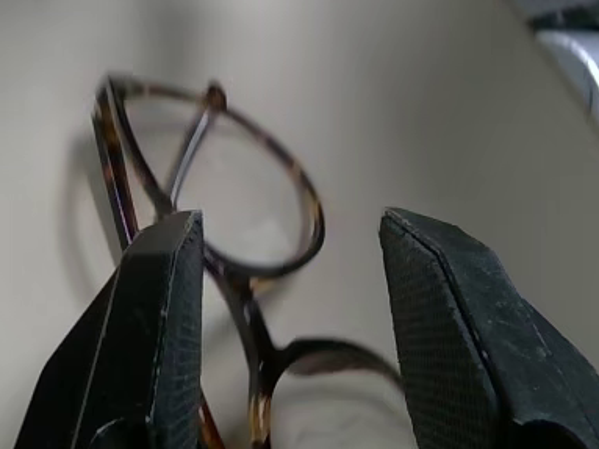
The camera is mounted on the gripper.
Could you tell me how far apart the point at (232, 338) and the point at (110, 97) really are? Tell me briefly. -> Roughly 6.0 cm.
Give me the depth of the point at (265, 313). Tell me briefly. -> 12.2 cm.
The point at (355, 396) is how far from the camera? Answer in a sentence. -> Its depth is about 11.7 cm.
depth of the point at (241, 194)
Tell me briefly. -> About 13.2 cm from the camera.
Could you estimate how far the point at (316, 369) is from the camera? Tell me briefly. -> Close to 11.8 cm.
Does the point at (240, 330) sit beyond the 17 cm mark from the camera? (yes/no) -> no
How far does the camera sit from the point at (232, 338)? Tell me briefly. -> Somewhere near 12.0 cm.
